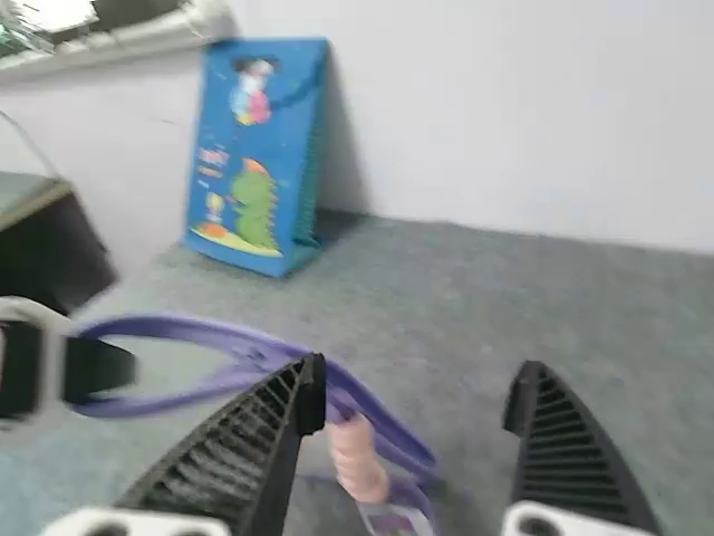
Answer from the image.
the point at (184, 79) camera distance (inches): 28
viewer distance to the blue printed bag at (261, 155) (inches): 23
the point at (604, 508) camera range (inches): 3
